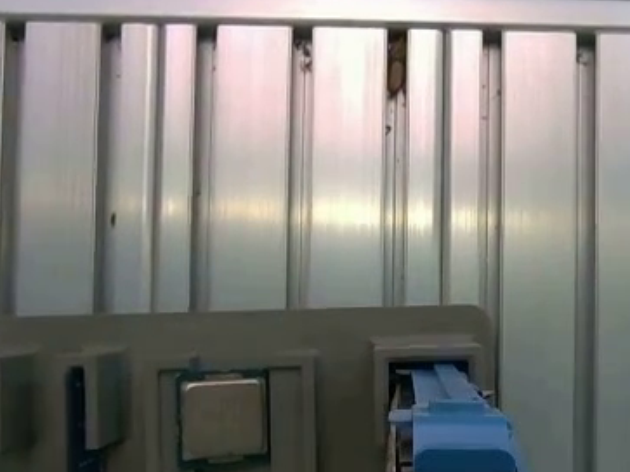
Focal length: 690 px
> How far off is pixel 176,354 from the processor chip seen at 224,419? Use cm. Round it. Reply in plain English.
The processor chip seen at 224,419 and pixel 176,354 are 3 cm apart.
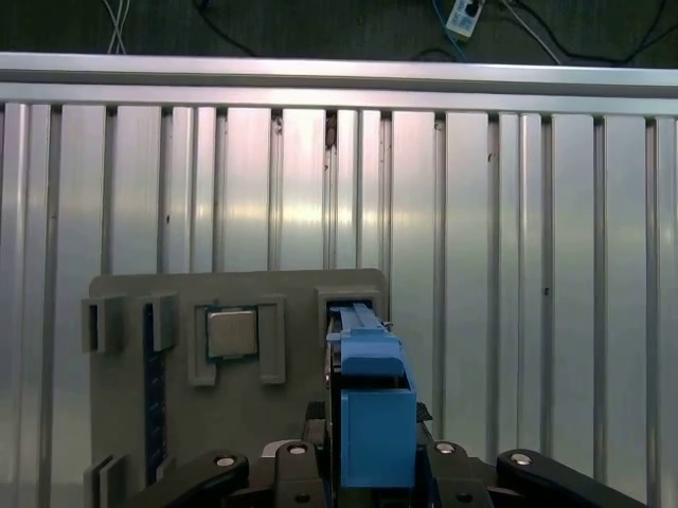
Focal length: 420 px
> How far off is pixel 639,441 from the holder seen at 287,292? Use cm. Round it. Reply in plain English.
The holder seen at 287,292 and pixel 639,441 are 28 cm apart.
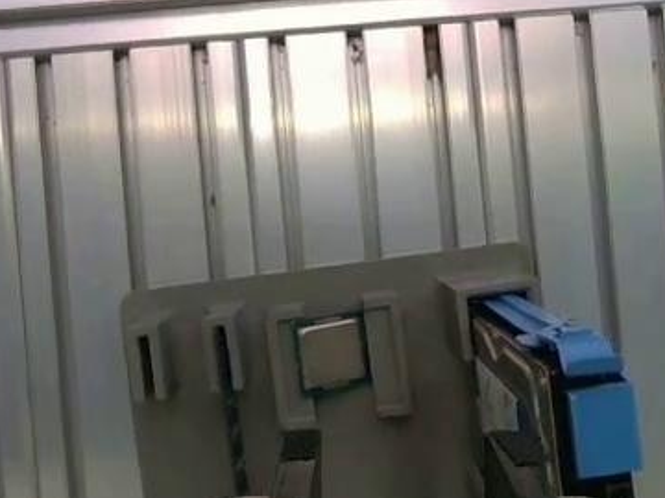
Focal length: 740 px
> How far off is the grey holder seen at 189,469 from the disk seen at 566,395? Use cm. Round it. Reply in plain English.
The disk seen at 566,395 and the grey holder seen at 189,469 are 22 cm apart.
